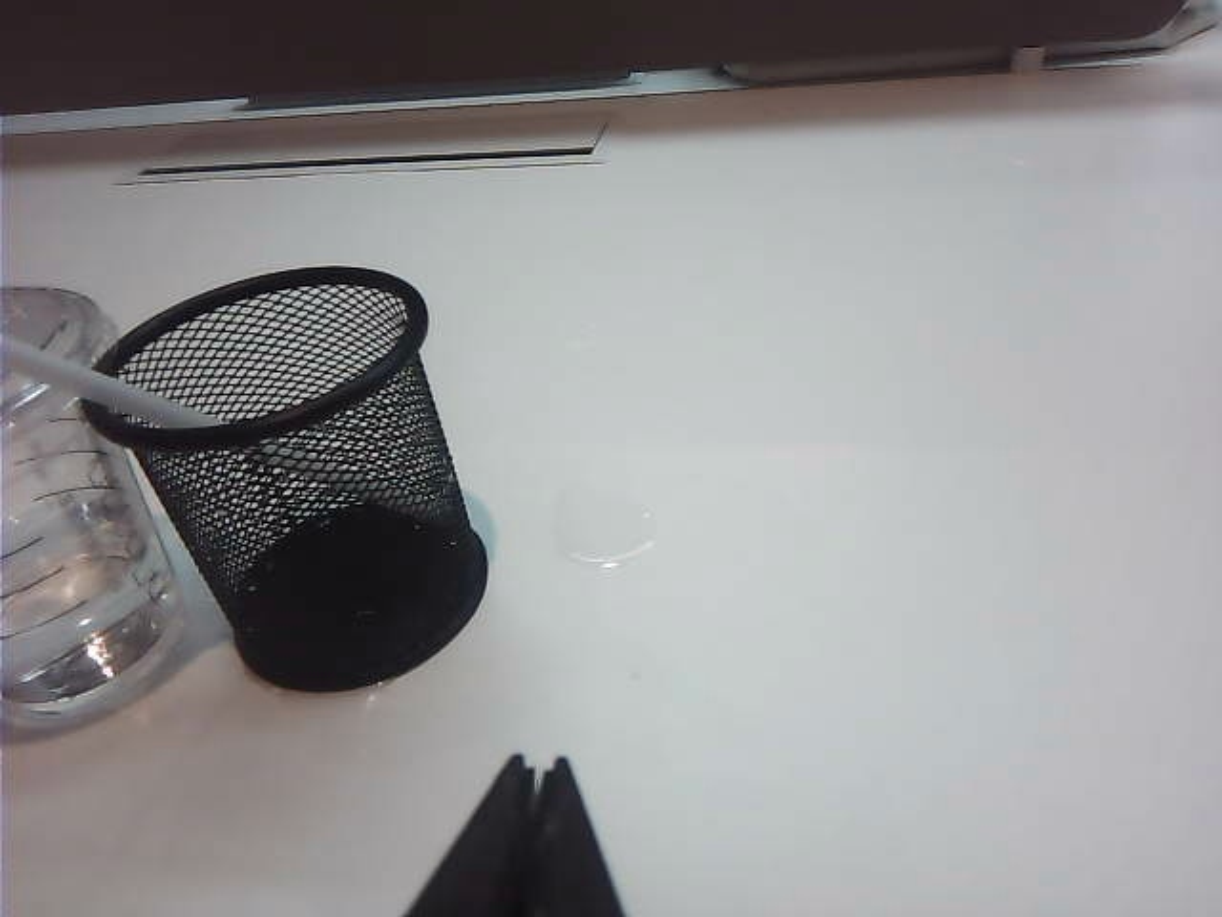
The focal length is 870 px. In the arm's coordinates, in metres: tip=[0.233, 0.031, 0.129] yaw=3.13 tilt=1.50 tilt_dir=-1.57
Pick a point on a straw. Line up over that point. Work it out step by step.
Straw: pixel (105, 388)
Spot straight below the gripper: below the picture
Offset right in the picture: about -0.122 m
Offset up in the picture: about 0.125 m
Picture right, in the arm's axes = (cos(yaw), sin(yaw)) = (cos(3.13), sin(3.13)) = (-1.000, 0.012)
Picture up, in the arm's axes = (-sin(yaw), cos(yaw)) = (-0.012, -1.000)
Move = offset right * picture right + offset up * picture up = -0.122 * (-1.000, 0.012) + 0.125 * (-0.012, -1.000) = (0.120, -0.126) m
Goal = tip + move = (0.233, 0.031) + (0.120, -0.126) = (0.353, -0.095) m
Length of the move = sqrt(0.120^2 + (-0.126)^2) = 0.174 m
Lined up before moving (within 0.02 m)? 0.174 >= 0.02, so no
